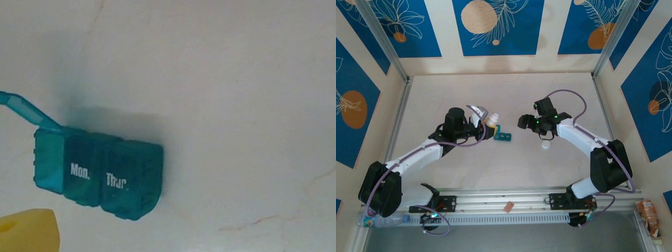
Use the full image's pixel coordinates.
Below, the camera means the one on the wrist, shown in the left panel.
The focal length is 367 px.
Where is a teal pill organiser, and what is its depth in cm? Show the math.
Position in the image: (98, 172)
Edge pixels: (57, 192), (79, 129)
Size in the image = √((79 − 57)² + (192 − 129)²) = 67 px
Actual size ≈ 4.1 cm
Distance from the camera = focal length × actual size / size in the image = 367 × 4.1 / 67 = 22.5 cm
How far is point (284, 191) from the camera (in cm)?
18.0
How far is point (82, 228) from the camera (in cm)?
24.6
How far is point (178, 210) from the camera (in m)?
0.21
